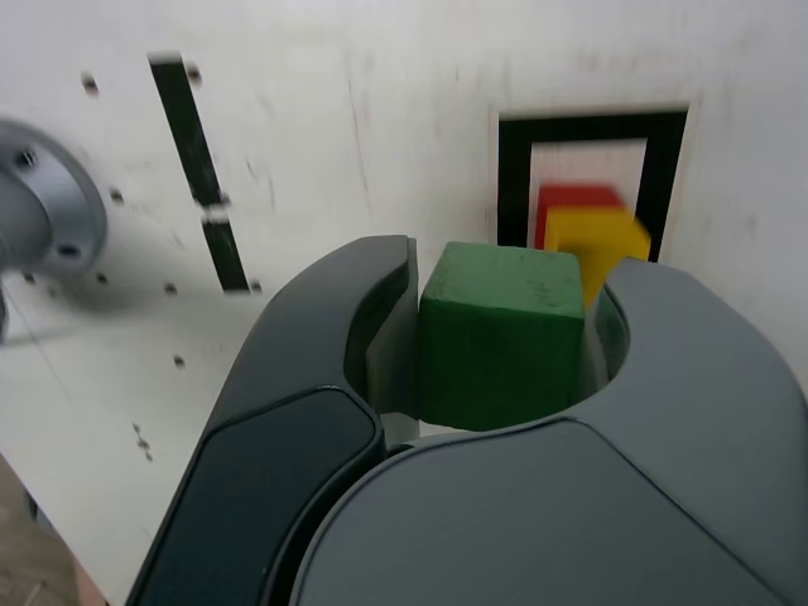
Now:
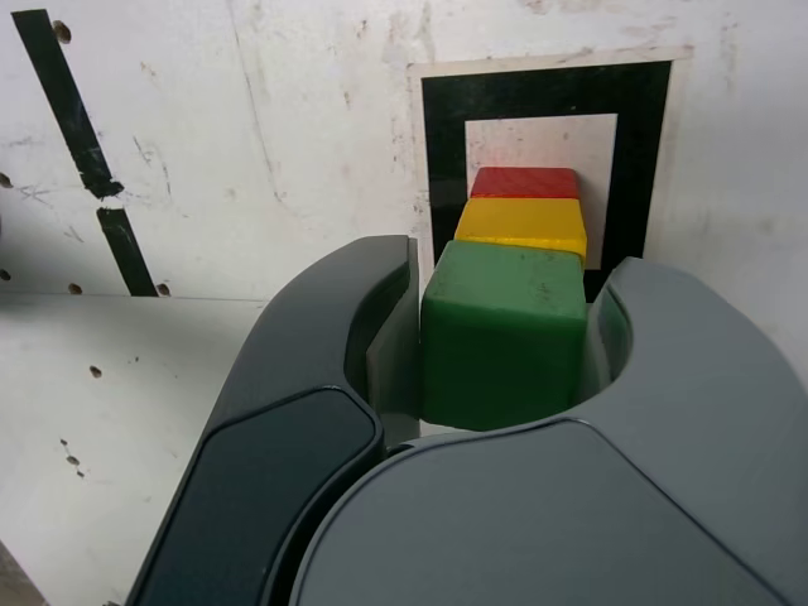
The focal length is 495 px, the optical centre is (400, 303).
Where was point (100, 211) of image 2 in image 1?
[205, 222]
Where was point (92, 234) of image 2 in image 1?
[195, 241]
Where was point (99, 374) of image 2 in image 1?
[181, 364]
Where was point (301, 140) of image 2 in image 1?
[394, 163]
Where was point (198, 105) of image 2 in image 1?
[308, 134]
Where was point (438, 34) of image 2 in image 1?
[515, 84]
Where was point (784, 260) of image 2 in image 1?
[763, 249]
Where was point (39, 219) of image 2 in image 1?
[146, 229]
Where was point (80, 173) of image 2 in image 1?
[191, 191]
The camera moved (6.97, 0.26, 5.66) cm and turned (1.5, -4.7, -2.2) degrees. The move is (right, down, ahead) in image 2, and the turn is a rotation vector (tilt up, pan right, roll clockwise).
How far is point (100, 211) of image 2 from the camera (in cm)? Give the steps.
Same point in image 1: (205, 222)
Lens distortion: small
Without the rotation = (205, 222) rotated by (-1.5, 4.7, 2.2) degrees = (254, 231)
Parallax in x = 254 - 100 = 154 px
Pixels from centre = 254 - 400 = -146 px
Depth = (focal length · move right - pixels from centre · move ahead) / parallax = (495 · 6.97 - (-146) · 5.66) / 154 = (3450.15 - (-826.36)) / 154 = 4276.51 / 154 = 27.8 cm
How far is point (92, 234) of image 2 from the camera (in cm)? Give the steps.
Same point in image 1: (195, 241)
Lens distortion: small
Without the rotation = (195, 241) rotated by (-1.5, 4.7, 2.2) degrees = (244, 249)
Parallax in x = 244 - 92 = 152 px
Pixels from centre = 244 - 400 = -156 px
Depth = (focal length · move right - pixels from centre · move ahead) / parallax = (495 · 6.97 - (-156) · 5.66) / 152 = (3450.15 - (-882.96)) / 152 = 4333.11 / 152 = 28.5 cm
